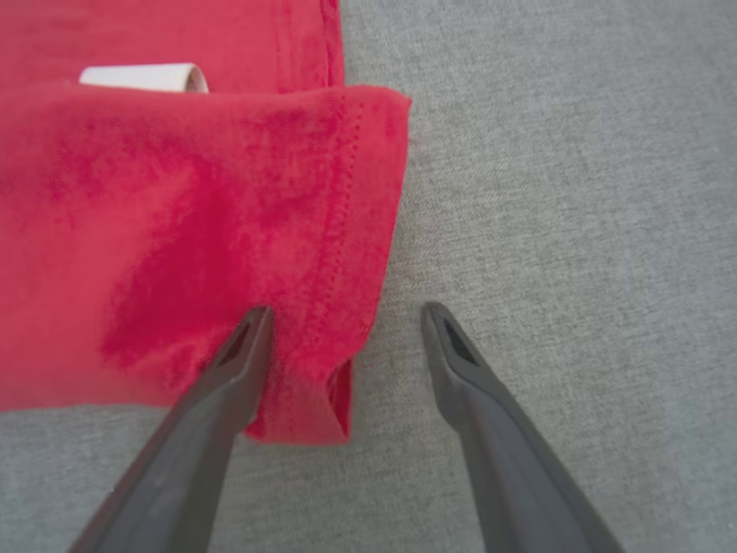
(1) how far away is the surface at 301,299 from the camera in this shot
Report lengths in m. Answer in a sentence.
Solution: Looking through the camera, the surface at 301,299 is about 0.10 m away.
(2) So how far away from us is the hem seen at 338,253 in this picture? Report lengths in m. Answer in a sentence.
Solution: The camera is separated from the hem seen at 338,253 by 0.10 m.
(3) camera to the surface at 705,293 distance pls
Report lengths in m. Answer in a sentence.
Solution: From the viewpoint of this photo, the surface at 705,293 is 0.11 m away.
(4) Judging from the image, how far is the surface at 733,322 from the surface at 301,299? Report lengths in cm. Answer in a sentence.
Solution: The segment joining the surface at 733,322 and the surface at 301,299 has a length of 12 cm.
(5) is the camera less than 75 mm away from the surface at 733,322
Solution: No
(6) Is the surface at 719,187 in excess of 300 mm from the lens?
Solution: No
